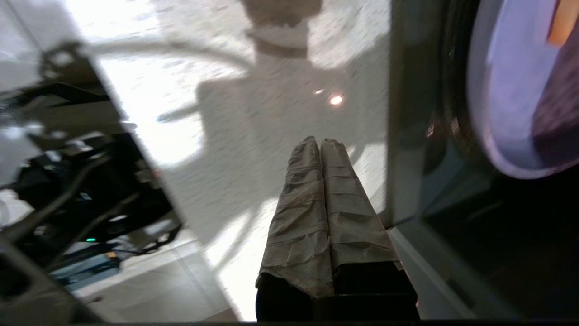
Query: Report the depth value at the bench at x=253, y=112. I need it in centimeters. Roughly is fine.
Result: 21cm
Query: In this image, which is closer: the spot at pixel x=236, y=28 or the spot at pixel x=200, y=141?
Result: The spot at pixel x=236, y=28
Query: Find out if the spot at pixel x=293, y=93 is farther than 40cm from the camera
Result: Nope
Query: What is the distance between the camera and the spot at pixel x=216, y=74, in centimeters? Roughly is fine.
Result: 19cm
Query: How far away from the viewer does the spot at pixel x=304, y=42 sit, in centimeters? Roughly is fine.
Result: 19cm
